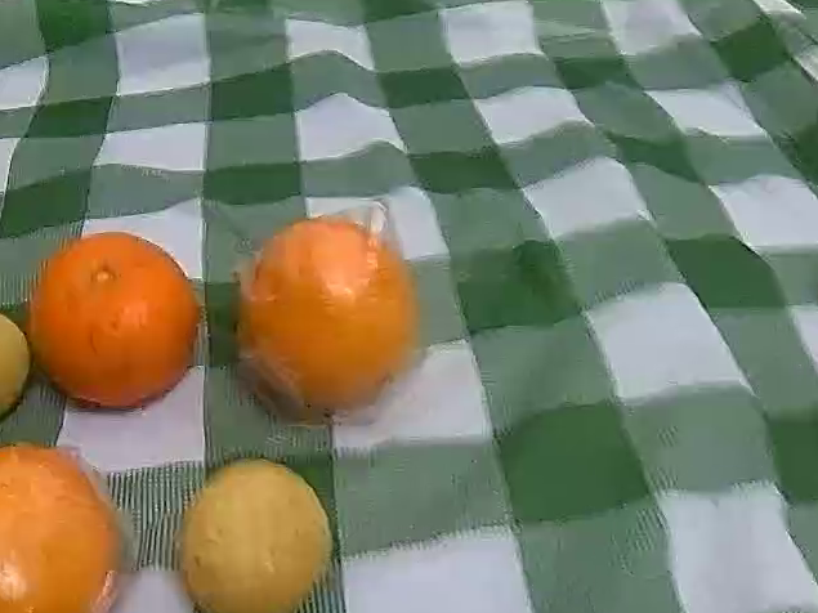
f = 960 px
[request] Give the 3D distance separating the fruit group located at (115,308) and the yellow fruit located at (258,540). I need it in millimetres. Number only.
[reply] 65
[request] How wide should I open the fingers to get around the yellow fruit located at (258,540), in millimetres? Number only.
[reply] 24
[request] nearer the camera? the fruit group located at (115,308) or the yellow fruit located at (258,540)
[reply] yellow fruit
